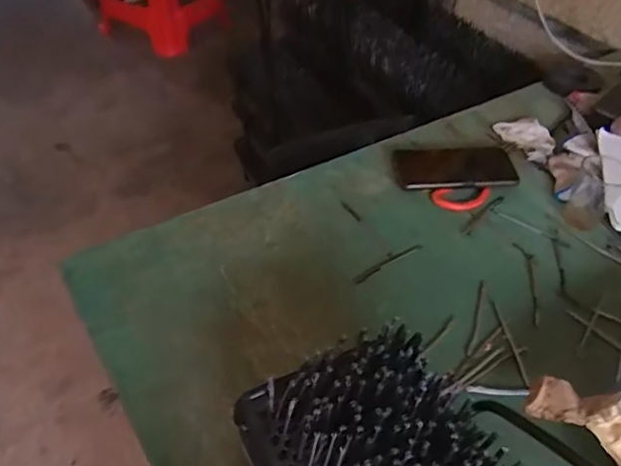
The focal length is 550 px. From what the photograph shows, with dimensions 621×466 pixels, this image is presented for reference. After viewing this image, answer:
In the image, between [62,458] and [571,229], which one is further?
[62,458]

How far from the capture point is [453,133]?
2.700 feet

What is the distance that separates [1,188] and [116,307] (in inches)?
40.51

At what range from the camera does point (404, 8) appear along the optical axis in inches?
57.66

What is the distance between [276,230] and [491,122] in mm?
426

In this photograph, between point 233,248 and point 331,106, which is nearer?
point 233,248

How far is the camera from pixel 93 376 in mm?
1168

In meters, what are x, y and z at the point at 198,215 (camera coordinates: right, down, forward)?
(-0.132, -0.021, 0.664)

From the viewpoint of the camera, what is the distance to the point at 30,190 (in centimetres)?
145.4

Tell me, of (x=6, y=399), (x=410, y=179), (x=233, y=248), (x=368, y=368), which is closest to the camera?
(x=368, y=368)

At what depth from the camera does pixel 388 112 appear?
165.0 centimetres

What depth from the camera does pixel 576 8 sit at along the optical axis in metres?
1.149

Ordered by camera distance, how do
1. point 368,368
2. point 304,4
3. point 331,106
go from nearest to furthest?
point 368,368 < point 304,4 < point 331,106

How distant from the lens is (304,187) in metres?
0.714

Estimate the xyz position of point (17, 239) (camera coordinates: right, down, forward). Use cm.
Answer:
(-73.2, 1.6, 142.7)

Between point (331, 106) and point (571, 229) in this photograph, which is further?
point (331, 106)

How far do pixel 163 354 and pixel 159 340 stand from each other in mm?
19

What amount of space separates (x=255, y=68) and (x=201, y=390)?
1.109m

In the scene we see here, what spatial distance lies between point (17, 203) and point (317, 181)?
103.3cm

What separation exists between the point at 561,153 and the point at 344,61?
0.826 m

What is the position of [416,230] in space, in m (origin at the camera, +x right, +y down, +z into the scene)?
(0.130, -0.003, 0.668)

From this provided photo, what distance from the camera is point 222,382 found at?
0.507 m

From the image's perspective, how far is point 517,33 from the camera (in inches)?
54.72
